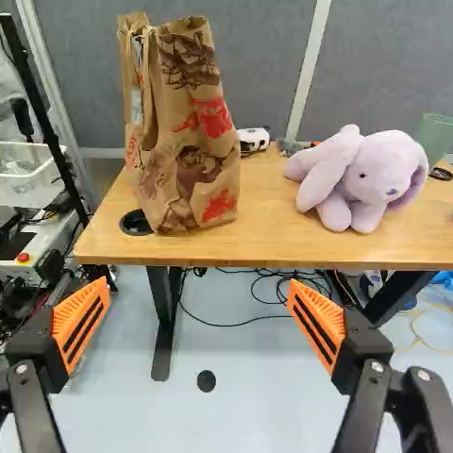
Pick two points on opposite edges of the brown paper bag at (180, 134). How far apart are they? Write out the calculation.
Real span ≈ 29.5 cm
Opposite edges: (174, 21), (186, 231)
Span in pixels = √((186 − 174)² + (231 − 21)²) = 210 px
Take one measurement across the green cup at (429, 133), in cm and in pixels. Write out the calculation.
Real span ≈ 8.5 cm
Opposite edges: (419, 126), (449, 147)
Span in pixels = √((449 − 419)² + (147 − 126)²) = 37 px
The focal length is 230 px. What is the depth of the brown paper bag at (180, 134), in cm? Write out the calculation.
Distance = focal length × real span ÷ span in pixels = 230 × 29.5 ÷ 210 = 32.3 cm
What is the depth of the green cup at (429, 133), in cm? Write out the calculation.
Distance = focal length × real span ÷ span in pixels = 230 × 8.5 ÷ 37 = 52.8 cm
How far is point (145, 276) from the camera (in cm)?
125.8
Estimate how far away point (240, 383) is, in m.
0.852
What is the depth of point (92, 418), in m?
0.773
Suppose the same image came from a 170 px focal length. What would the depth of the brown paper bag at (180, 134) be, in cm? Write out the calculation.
Distance = focal length × real span ÷ span in pixels = 170 × 29.5 ÷ 210 = 23.9 cm
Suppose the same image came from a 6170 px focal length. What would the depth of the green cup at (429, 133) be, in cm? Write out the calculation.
Distance = focal length × real span ÷ span in pixels = 6170 × 8.5 ÷ 37 = 1417.4 cm
